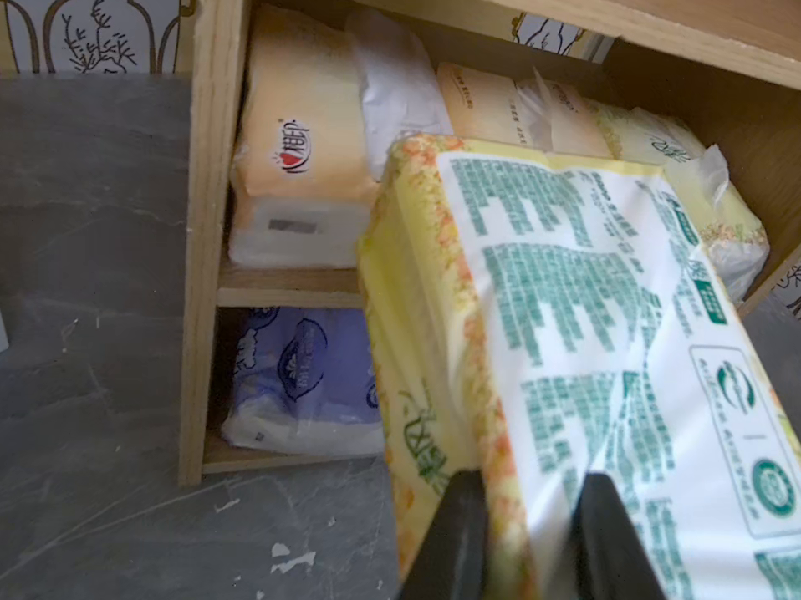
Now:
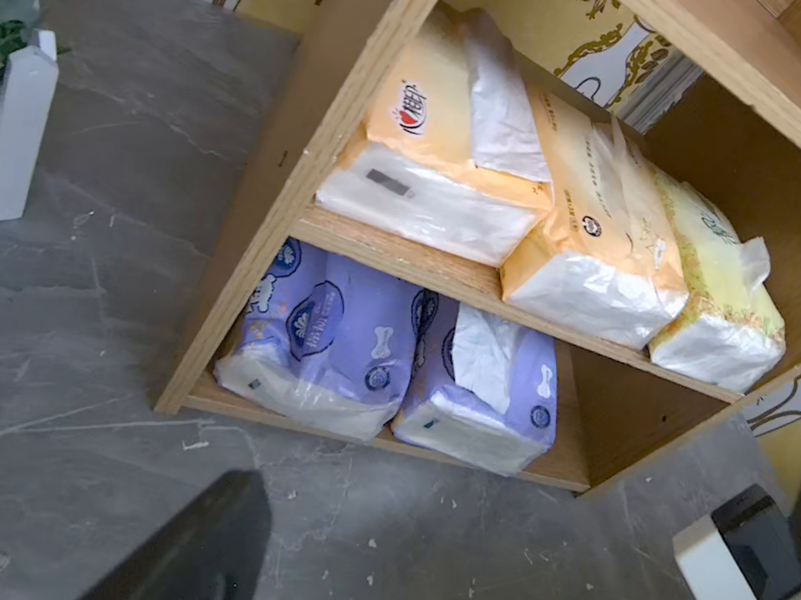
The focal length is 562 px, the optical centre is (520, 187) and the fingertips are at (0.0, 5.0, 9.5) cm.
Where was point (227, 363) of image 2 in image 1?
[229, 425]
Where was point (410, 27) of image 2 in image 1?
[225, 83]
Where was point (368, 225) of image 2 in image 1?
[295, 269]
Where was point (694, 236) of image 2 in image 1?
[644, 166]
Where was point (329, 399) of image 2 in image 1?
[332, 430]
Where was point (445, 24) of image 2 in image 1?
[330, 38]
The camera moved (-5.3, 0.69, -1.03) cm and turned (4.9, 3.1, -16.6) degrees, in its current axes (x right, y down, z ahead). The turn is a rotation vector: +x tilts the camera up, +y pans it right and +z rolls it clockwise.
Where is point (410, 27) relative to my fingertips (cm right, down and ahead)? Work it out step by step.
Same point in image 1: (225, 83)
Lens distortion: small
Corrected for the turn = (225, 83) rotated by (-4.9, -3.1, 16.6) degrees = (227, 44)
Parallax in x = 227 - 410 = -183 px
Pixels from centre = 227 - 520 = -293 px
Depth = (focal length * move right - pixels from centre * move ahead) / parallax = (562 * (-5.3) - (-293) * (-1.03)) / (-183) = (-2978.6 - 301.79) / (-183) = -3280.39 / (-183) = 17.9 cm
Right of the camera ≈ -3.5 cm
Down from the camera ≈ -4.8 cm
From the fingertips = (right, down, depth) - fingertips = (-3.5, -4.8, 17.9) - (0.0, 5.0, 9.5) = (-3.5, -9.8, 8.4) cm
Between the fingers? no
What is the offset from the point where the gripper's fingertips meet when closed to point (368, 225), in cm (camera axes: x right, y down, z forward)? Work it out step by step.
Same point in image 1: (295, 269)
Lens distortion: small
Corrected for the turn = (295, 269) rotated by (-4.9, -3.1, 16.6) degrees = (235, 246)
Parallax in x = 235 - 368 = -133 px
Pixels from centre = 235 - 520 = -285 px
Depth = (focal length * move right - pixels from centre * move ahead) / parallax = (562 * (-5.3) - (-285) * (-1.03)) / (-133) = (-2978.6 - 293.55) / (-133) = -3272.15 / (-133) = 24.6 cm
Right of the camera ≈ -6.7 cm
Down from the camera ≈ 1.5 cm
From the fingertips = (right, down, depth) - fingertips = (-6.7, 1.5, 24.6) - (0.0, 5.0, 9.5) = (-6.7, -3.5, 15.1) cm
Between the fingers? no
